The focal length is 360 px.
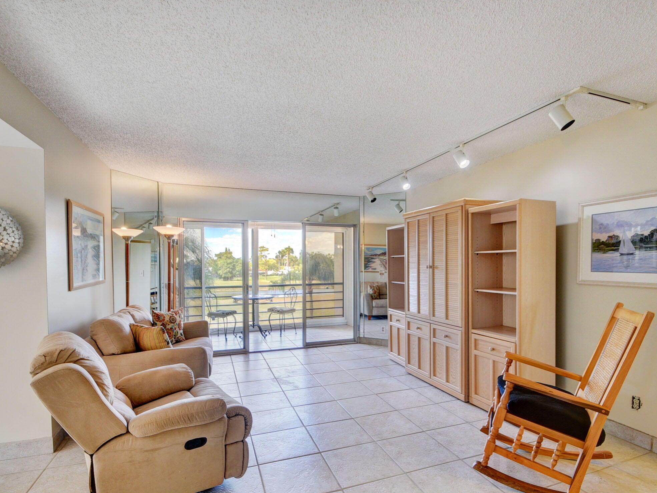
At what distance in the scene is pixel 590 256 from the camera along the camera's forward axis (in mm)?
2995

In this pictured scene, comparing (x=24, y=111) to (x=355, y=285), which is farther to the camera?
(x=355, y=285)

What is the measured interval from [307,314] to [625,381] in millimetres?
4707

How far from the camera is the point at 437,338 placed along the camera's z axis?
13.1 feet

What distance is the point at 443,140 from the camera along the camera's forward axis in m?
3.48

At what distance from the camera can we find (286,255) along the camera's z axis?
752 centimetres

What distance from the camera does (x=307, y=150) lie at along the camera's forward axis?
3873 mm

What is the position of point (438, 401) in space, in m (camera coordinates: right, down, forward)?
(1.14, 1.59, 3.61)

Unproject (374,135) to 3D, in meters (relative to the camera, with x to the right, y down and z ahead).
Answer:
(0.45, -1.05, 3.40)

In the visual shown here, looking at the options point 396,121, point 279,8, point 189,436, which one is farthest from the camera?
point 396,121

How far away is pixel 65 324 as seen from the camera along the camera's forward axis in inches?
122

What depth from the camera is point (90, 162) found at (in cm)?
389

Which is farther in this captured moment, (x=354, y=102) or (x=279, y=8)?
(x=354, y=102)

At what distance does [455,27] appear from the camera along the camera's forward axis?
1819mm

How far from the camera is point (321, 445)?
110 inches

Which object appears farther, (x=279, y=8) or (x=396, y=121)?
(x=396, y=121)

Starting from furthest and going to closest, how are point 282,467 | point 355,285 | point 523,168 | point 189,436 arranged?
1. point 355,285
2. point 523,168
3. point 282,467
4. point 189,436

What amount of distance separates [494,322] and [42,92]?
4356 millimetres

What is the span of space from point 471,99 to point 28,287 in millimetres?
3531

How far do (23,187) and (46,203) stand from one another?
177 mm

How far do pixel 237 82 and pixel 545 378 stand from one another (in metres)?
3.42

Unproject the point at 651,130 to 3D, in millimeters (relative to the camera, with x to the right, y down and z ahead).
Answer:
(2438, -877, 2596)

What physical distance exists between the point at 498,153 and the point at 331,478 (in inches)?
137
